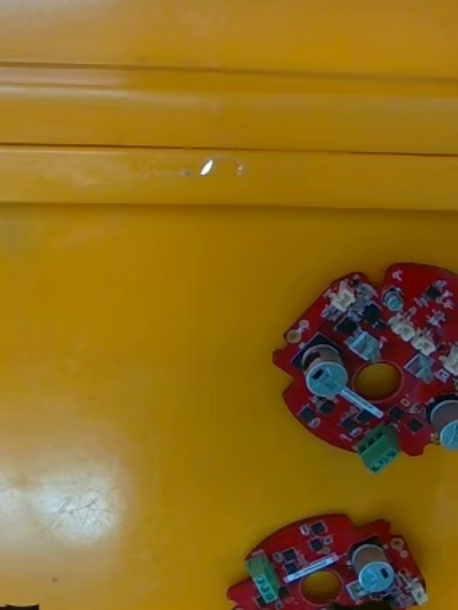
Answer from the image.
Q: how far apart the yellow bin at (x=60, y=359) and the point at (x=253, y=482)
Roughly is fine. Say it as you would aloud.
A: Four inches
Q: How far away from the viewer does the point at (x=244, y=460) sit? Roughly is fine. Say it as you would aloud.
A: Eleven inches
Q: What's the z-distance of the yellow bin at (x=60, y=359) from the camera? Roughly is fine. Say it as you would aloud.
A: Ten inches
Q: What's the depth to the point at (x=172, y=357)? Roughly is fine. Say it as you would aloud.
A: Ten inches
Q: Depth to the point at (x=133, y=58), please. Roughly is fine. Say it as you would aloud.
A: Nine inches
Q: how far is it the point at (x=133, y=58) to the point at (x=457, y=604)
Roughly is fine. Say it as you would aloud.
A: Twelve inches
